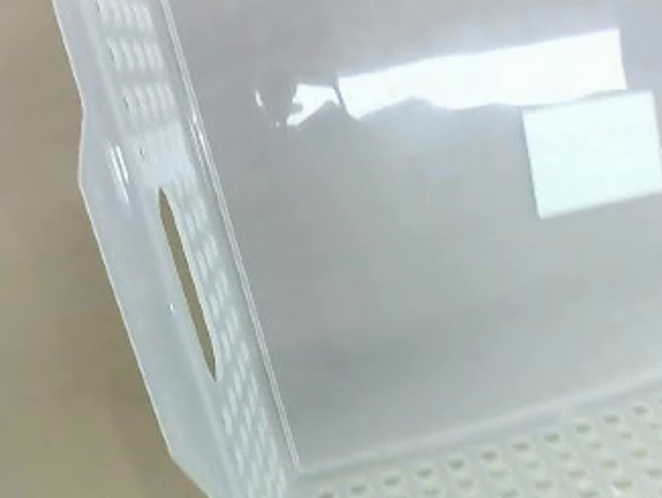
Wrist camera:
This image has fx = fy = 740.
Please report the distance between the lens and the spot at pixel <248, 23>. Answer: Roughly 0.223m.
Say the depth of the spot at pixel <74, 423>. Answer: It's 0.248m away.
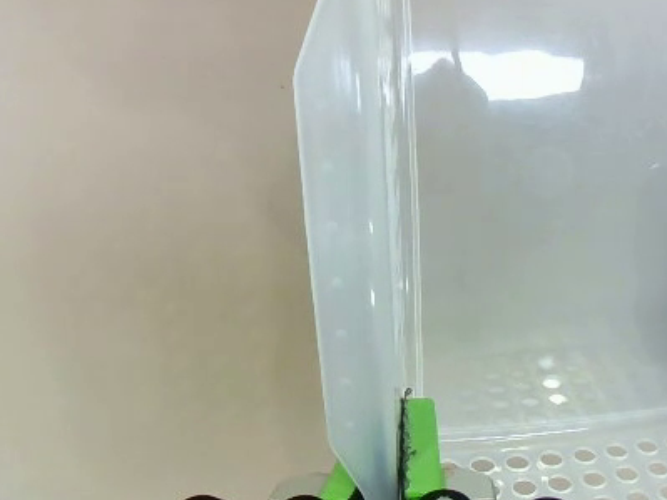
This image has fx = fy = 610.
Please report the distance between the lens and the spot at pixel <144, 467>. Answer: Roughly 0.266m.
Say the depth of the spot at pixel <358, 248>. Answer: It's 0.102m away.
